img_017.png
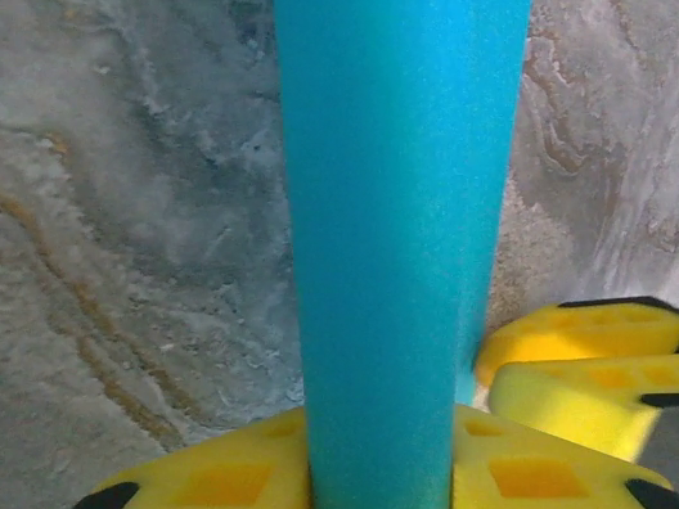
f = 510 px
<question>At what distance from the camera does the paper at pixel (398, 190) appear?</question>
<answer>46 millimeters</answer>
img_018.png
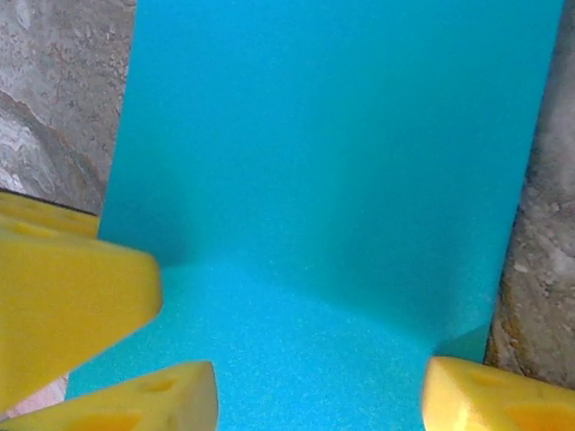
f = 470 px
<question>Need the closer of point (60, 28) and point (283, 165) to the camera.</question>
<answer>Point (283, 165)</answer>
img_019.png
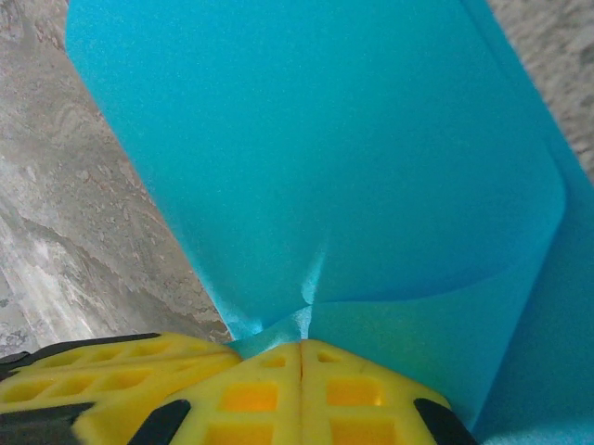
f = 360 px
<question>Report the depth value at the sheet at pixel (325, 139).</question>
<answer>65 millimeters</answer>
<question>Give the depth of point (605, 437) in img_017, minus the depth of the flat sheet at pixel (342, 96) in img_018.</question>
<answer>24 millimeters</answer>
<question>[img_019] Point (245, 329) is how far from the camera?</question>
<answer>111 millimeters</answer>
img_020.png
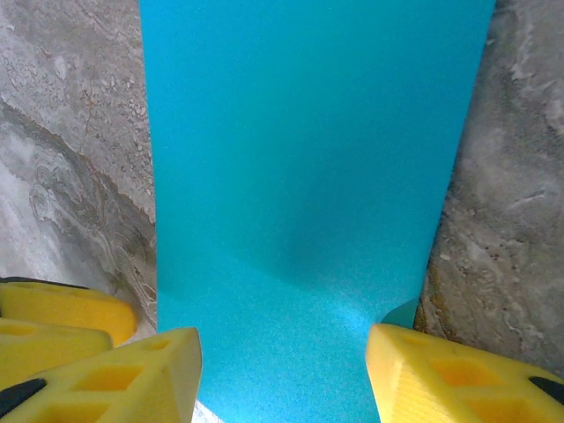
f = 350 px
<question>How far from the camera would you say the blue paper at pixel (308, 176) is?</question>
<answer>91 millimeters</answer>
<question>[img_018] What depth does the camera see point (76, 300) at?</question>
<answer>99 millimeters</answer>
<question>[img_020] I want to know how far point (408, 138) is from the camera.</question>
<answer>74 millimeters</answer>
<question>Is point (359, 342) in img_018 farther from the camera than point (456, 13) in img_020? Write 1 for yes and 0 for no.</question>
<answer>1</answer>
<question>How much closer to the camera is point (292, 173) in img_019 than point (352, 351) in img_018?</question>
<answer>28 millimeters</answer>
